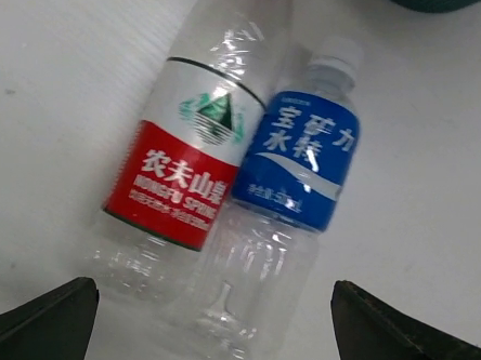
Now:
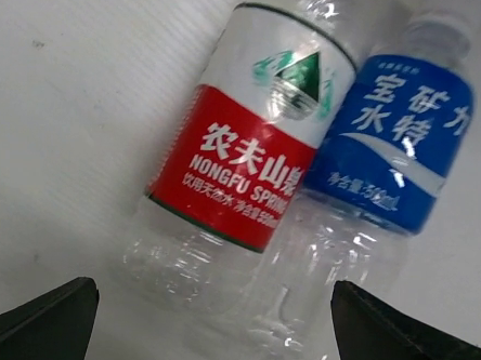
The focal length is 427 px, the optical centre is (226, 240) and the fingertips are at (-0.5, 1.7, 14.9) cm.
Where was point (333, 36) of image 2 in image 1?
[240, 80]
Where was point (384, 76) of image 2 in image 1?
[284, 108]
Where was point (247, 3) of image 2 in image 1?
[174, 58]
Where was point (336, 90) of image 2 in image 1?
[247, 120]
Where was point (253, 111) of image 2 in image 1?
[181, 139]
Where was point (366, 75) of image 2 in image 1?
[273, 107]
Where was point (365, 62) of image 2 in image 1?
[272, 97]
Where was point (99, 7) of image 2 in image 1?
[59, 60]
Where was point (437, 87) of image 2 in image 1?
[323, 115]
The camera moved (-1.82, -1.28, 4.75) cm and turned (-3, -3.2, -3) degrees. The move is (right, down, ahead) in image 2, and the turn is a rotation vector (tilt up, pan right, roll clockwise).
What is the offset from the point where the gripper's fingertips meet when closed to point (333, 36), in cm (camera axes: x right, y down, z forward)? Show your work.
Same point in image 1: (240, 80)
Lens distortion: small
Corrected for the turn = (240, 80) rotated by (3, 3.2, 3) degrees = (274, 55)
Disparity in x = 274 - 333 = -59 px
Pixels from centre = 274 - 226 = 48 px
Depth = (focal length * move right - pixels from centre * move ahead) / disparity = (427 * (-1.82) - 48 * 4.75) / (-59) = (-777.14 - 228) / (-59) = -1005.14 / (-59) = 17.0 cm
Right of the camera = (x - centre x) * depth / focal length = (333 - 226) * 17.0 / 427 = 4.3 cm
Down from the camera = (y - centre y) * depth / focal length = (36 - 240) * 17.0 / 427 = -8.1 cm
From the fingertips = (right, down, depth) - fingertips = (4.3, -8.1, 17.0) - (-0.5, 1.7, 14.9) = (4.8, -9.8, 2.1) cm
Between the fingers? no
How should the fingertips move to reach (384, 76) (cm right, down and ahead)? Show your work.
Same point in image 1: (284, 108)
Lens distortion: small
Corrected for the turn = (284, 108) rotated by (3, 3.2, 3) degrees = (317, 86)
Disparity in x = 317 - 384 = -67 px
Pixels from centre = 317 - 226 = 91 px
Depth = (focal length * move right - pixels from centre * move ahead) / disparity = (427 * (-1.82) - 91 * 4.75) / (-67) = (-777.14 - 432.25) / (-67) = -1209.39 / (-67) = 18.1 cm
Right of the camera = (x - centre x) * depth / focal length = (384 - 226) * 18.1 / 427 = 6.7 cm
Down from the camera = (y - centre y) * depth / focal length = (76 - 240) * 18.1 / 427 = -7.0 cm
From the fingertips = (right, down, depth) - fingertips = (6.7, -7.0, 18.1) - (-0.5, 1.7, 14.9) = (7.2, -8.7, 3.2) cm
Between the fingers? no
